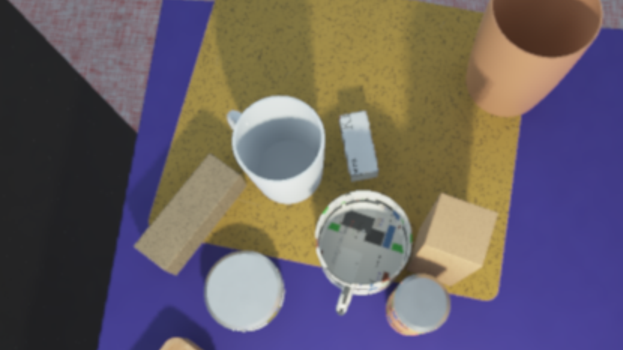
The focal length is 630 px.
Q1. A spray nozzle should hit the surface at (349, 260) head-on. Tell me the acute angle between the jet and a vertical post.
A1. 0 degrees

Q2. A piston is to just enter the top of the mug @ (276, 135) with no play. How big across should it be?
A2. 3.5 in

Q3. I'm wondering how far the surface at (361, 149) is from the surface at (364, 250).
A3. 4.6 in

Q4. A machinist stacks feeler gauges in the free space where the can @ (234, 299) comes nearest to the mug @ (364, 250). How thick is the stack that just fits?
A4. 1.8 in

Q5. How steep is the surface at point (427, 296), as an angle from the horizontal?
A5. 0 degrees

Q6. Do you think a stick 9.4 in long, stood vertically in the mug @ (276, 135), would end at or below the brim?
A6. no

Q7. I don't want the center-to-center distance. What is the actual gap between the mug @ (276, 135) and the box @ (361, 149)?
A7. 1.2 in

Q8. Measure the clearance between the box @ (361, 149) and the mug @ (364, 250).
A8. 1.3 in

